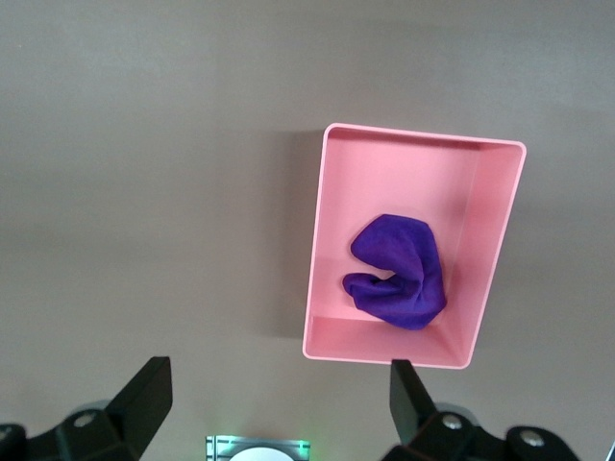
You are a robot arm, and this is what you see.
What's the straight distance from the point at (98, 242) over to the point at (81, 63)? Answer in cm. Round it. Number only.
25
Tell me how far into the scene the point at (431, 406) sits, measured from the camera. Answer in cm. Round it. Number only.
12
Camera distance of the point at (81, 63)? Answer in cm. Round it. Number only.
49
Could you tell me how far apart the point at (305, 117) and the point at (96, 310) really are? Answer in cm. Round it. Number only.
46
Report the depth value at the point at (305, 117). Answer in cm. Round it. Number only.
52
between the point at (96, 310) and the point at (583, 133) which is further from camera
point at (96, 310)
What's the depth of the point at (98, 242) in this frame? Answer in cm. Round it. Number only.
57
